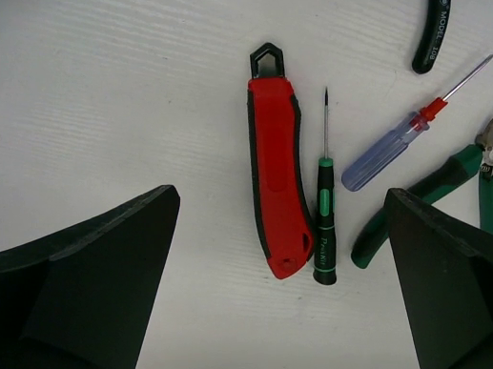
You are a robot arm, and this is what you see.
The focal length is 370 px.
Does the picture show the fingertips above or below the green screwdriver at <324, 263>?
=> above
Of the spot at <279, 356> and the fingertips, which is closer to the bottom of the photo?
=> the spot at <279, 356>
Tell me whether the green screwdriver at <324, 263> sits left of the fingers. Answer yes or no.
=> no
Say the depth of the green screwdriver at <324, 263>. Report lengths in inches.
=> 10.7
